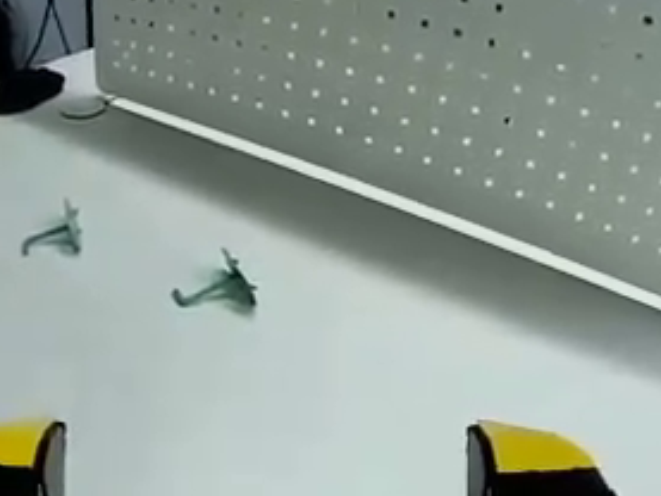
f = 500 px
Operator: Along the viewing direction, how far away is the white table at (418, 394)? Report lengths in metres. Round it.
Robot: around 0.27 m
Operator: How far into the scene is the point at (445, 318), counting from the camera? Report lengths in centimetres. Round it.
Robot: around 32 cm
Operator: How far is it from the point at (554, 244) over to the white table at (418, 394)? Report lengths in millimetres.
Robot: around 185 mm
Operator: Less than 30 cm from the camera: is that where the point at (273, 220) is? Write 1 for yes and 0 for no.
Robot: 0
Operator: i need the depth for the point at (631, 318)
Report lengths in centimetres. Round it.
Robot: around 35 cm
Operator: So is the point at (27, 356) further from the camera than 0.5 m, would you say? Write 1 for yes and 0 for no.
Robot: 0
